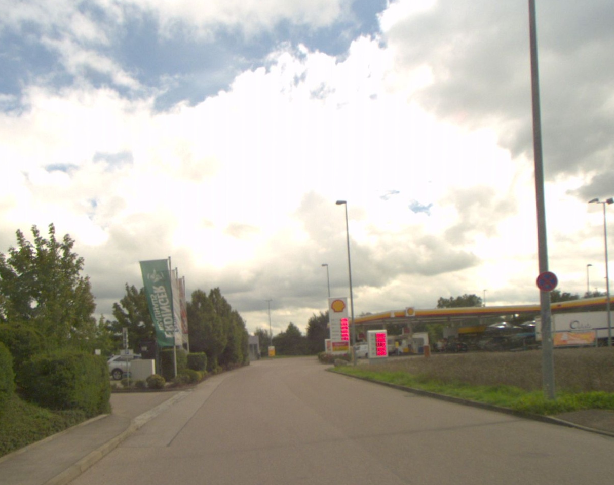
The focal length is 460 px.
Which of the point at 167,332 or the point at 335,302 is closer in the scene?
the point at 167,332

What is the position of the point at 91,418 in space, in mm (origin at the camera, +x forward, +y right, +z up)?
(9276, -4861, -3832)

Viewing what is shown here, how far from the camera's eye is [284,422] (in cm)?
1006

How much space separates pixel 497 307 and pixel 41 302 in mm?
56425

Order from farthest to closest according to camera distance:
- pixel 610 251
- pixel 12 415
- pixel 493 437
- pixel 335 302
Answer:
pixel 335 302 → pixel 610 251 → pixel 493 437 → pixel 12 415

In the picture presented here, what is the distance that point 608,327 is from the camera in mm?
54456

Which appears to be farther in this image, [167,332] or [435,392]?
[167,332]

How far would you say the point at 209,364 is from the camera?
3167cm

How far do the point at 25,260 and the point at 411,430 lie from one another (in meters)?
18.1

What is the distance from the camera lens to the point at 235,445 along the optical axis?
7.65 meters

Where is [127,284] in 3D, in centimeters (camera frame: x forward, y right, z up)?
(3220, -1306, -285)

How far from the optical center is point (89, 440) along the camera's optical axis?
7724mm

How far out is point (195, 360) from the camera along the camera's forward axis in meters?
26.4

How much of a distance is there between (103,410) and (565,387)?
1120cm

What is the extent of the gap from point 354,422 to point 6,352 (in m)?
7.87

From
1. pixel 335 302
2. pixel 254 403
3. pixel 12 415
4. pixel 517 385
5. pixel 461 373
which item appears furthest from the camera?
pixel 335 302

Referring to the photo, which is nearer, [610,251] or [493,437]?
[493,437]

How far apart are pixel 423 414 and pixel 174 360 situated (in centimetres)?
1603

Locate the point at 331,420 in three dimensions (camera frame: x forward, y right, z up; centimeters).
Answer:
(1036, 57, -412)

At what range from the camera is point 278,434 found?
28.1 ft

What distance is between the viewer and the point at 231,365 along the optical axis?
40.9 metres

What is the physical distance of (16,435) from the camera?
6.25m

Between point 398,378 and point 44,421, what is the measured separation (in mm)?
14576
